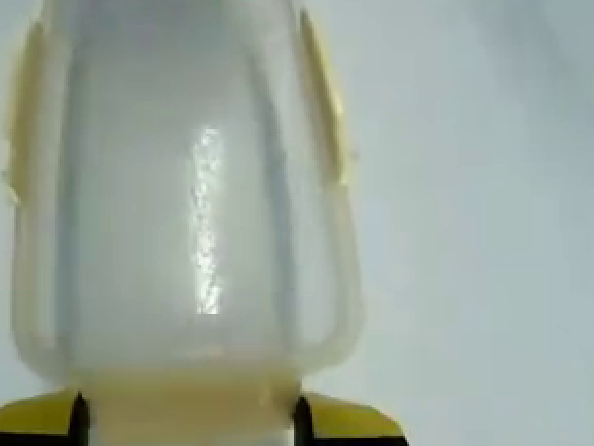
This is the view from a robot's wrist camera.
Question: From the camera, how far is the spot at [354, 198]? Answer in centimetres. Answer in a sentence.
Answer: Its depth is about 23.1 centimeters.

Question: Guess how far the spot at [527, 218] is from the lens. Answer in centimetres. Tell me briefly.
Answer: Approximately 26.8 centimeters.

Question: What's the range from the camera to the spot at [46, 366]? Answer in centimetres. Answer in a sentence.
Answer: I'd say 15.7 centimeters.

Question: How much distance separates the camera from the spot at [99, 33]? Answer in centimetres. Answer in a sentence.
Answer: It's 18.4 centimeters away.

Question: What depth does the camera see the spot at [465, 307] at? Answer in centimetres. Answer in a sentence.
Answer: That's 23.4 centimeters.

